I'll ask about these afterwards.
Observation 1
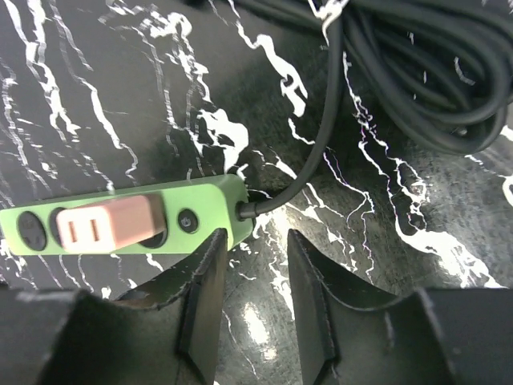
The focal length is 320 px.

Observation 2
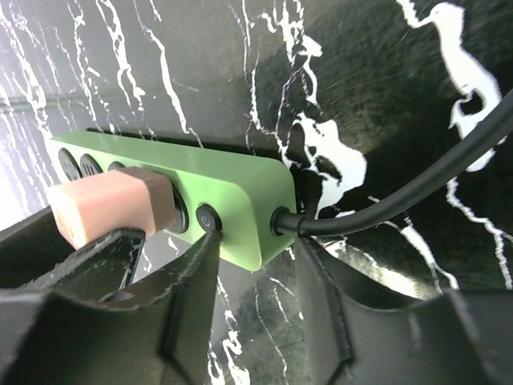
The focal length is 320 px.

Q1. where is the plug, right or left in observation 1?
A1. Left

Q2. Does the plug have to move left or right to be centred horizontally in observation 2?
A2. Right

